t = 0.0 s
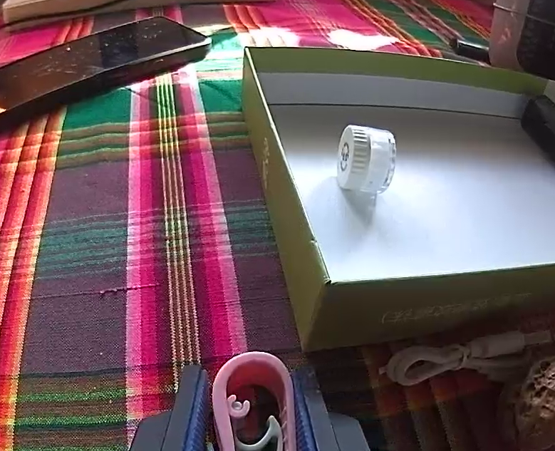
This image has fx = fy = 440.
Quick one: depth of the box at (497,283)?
0.121 meters
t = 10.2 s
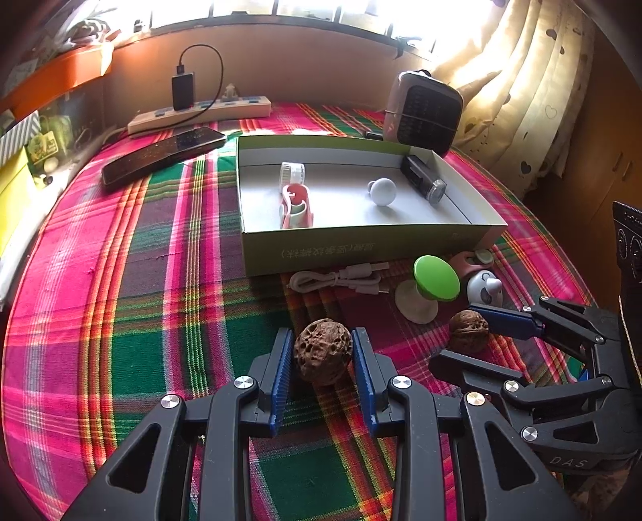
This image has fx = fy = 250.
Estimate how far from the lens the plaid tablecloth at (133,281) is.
0.130 meters
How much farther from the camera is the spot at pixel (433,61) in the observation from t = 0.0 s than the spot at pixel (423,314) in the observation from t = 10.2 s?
0.077 meters
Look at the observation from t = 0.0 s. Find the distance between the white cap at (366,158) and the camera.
0.169 meters
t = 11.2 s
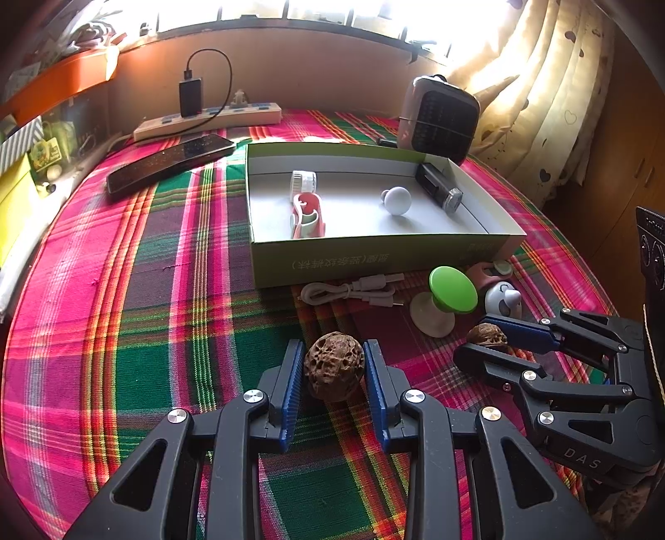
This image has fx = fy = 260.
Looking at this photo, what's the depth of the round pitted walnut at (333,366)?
0.100 meters
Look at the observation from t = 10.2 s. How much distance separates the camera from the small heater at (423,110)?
0.273 meters
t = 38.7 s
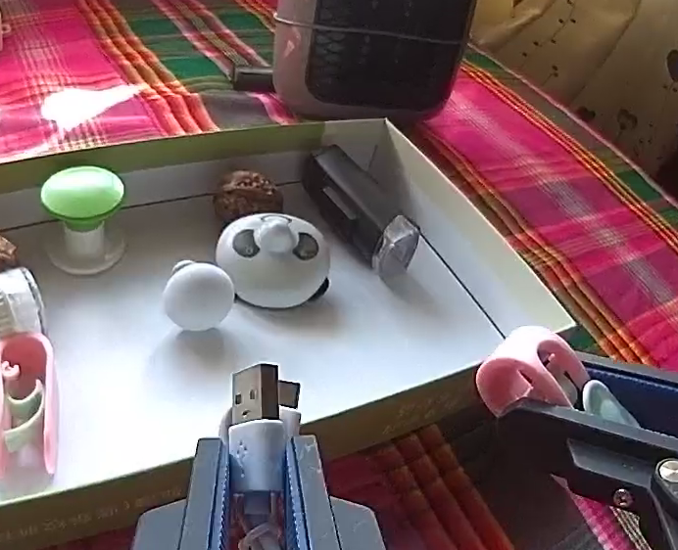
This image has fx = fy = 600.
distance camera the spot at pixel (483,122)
0.424 meters
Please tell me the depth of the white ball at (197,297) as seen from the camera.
0.209 meters
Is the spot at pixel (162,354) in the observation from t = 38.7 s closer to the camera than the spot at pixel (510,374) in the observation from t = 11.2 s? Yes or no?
no
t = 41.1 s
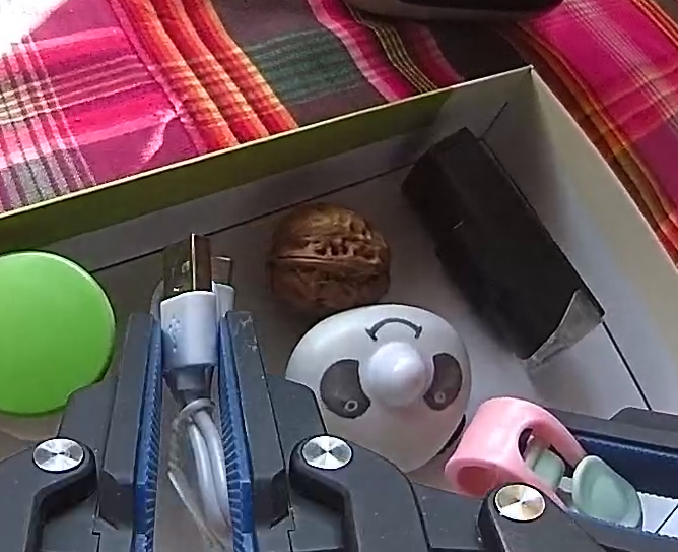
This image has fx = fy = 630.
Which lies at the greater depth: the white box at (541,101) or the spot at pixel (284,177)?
the white box at (541,101)
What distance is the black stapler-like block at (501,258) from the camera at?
0.158 meters
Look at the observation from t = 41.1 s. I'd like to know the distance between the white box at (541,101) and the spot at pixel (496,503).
0.138 meters
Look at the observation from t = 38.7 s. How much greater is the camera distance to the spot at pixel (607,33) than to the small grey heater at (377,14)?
0.378 meters
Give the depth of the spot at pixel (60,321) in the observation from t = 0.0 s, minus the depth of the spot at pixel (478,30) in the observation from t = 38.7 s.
-0.510 meters
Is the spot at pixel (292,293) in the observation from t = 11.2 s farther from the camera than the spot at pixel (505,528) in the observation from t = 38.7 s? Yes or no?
no
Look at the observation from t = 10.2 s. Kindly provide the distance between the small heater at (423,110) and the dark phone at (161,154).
0.346 meters
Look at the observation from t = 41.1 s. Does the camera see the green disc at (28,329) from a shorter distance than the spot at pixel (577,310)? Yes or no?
yes
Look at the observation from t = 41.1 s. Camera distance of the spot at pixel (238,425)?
0.090 meters
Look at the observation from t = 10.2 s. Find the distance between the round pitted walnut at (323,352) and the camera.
0.101 meters
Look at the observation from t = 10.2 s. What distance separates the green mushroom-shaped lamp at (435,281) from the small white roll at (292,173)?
0.134 meters
